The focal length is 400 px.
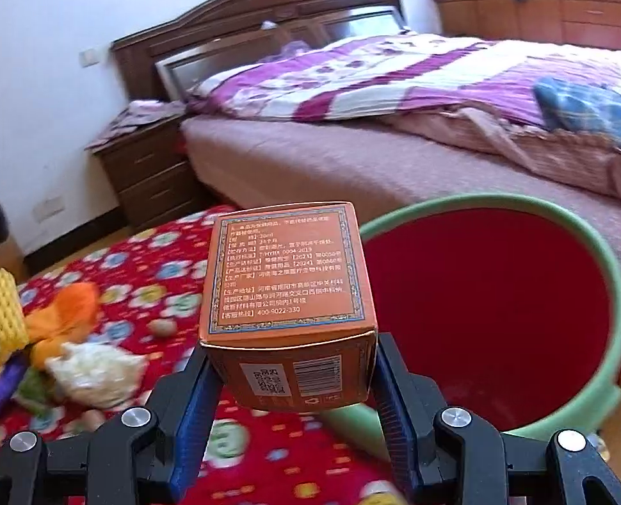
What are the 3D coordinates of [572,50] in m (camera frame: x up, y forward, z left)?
(0.889, 1.320, -1.189)

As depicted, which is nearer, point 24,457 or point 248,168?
point 24,457

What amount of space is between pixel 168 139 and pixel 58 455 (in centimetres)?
186.0

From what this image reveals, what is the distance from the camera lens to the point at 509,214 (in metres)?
0.313

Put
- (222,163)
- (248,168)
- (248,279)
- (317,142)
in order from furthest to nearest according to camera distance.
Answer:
(222,163) > (248,168) > (317,142) > (248,279)

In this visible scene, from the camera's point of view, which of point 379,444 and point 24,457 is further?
point 379,444

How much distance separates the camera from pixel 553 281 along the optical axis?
29.1cm

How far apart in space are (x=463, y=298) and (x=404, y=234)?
97 mm

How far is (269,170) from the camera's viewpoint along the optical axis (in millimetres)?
1116

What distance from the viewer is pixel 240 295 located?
0.099m

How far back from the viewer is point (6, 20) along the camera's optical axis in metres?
1.293

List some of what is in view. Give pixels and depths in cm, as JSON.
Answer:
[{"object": "orange box", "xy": [290, 307], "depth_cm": 9.5}]

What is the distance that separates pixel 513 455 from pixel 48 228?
2.277 metres

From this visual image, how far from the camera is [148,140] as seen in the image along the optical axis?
5.485 feet

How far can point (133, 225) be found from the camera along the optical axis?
1763 mm

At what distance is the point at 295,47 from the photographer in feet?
6.831

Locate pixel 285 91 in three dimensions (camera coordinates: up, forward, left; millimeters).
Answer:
(653, 1521, 101)

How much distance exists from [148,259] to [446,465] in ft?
1.415
